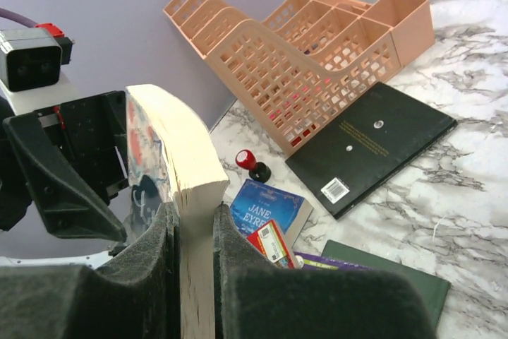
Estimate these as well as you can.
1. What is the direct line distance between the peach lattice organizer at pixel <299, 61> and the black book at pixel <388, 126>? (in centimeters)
17.5 centimeters
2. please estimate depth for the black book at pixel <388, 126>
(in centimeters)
48.2 centimeters
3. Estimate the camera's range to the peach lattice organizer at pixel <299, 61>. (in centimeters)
47.1 centimeters
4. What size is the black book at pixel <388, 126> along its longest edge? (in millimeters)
213 millimeters
